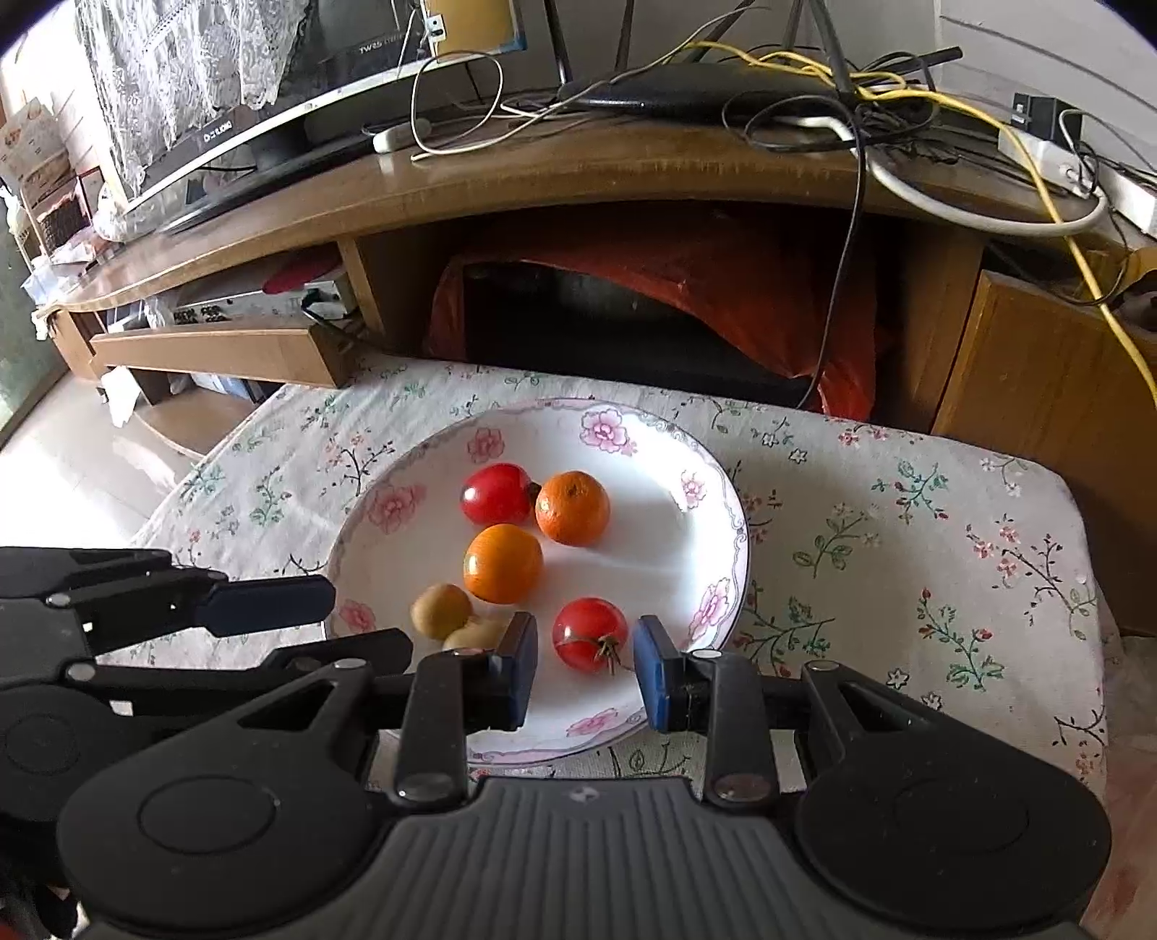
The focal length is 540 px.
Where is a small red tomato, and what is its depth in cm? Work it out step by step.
Pixel: (588, 634)
Edge pixels: (579, 669), (599, 598)
Size in pixels = √((599 − 579)² + (669 − 598)²) = 74 px
Actual size ≈ 2.7 cm
Depth = focal length × actual size ÷ size in pixels = 540 × 2.7 ÷ 74 = 19.7 cm
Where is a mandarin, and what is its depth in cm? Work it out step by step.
Pixel: (572, 507)
Edge pixels: (535, 508), (609, 508)
Size in pixels = 609 − 535 = 74 px
Actual size ≈ 3.2 cm
Depth = focal length × actual size ÷ size in pixels = 540 × 3.2 ÷ 74 = 23.4 cm
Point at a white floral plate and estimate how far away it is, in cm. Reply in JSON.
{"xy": [669, 556], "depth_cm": 22.8}
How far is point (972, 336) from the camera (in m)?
0.209
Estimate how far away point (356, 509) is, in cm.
24.4
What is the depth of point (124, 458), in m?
1.191
